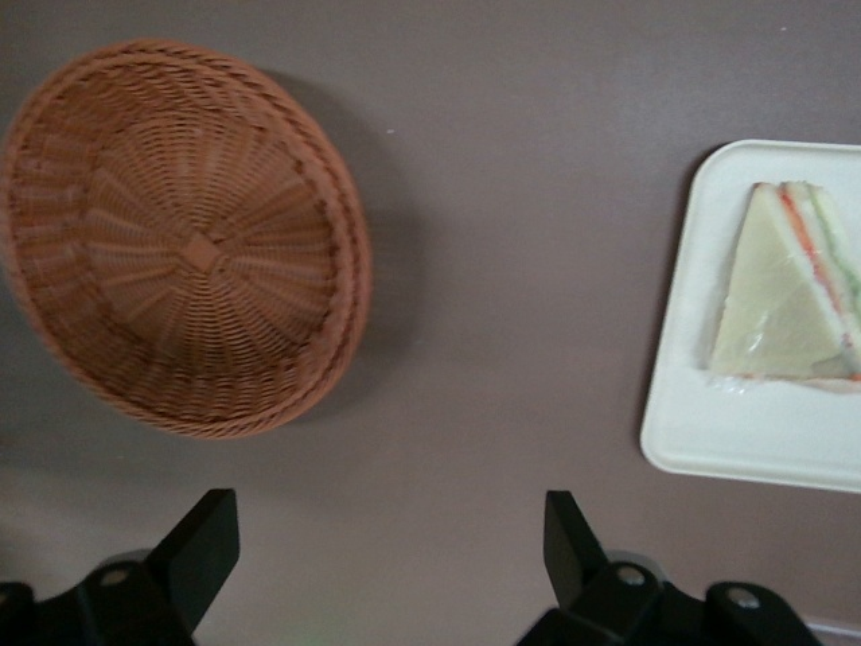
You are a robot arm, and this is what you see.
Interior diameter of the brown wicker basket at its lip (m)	0.271
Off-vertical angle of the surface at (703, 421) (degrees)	90
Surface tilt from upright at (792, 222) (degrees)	88
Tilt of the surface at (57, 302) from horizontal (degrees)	59
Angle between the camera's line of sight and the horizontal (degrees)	71
